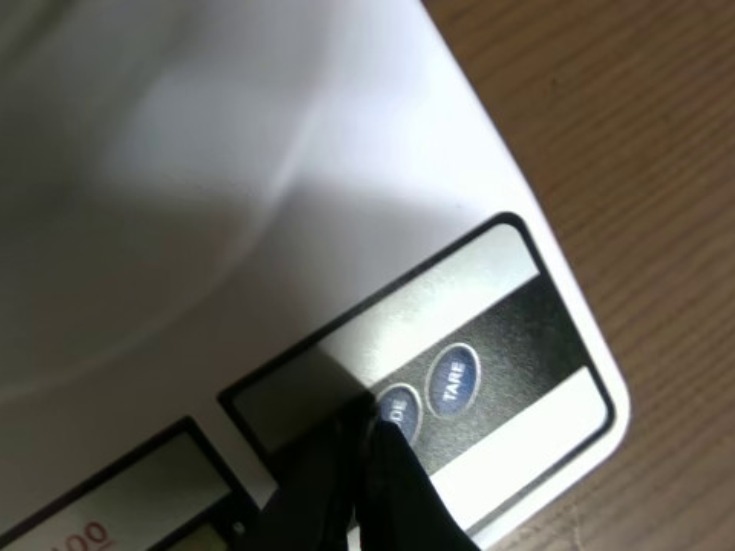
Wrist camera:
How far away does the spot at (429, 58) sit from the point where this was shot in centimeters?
9.3 centimetres
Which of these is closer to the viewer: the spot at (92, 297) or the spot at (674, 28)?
The spot at (92, 297)
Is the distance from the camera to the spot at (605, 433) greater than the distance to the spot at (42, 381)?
Yes
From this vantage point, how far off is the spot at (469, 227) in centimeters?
9.9 centimetres
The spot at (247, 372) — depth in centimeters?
9.0 centimetres
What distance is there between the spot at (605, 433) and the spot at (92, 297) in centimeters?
10.8 centimetres
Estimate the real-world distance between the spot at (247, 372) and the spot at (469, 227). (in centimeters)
5.1 centimetres
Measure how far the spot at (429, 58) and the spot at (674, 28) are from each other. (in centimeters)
8.5 centimetres
